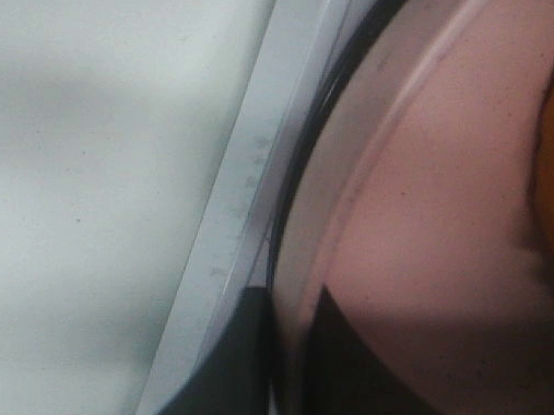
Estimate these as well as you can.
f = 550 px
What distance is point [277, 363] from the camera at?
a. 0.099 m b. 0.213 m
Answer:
a
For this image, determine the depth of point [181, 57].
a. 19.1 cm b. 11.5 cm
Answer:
a
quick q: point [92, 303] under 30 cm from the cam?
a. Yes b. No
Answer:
a
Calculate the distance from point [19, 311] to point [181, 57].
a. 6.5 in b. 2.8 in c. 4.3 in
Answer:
c
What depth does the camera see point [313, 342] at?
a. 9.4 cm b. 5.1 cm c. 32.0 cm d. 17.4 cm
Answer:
a
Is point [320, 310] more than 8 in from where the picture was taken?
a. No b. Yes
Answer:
a
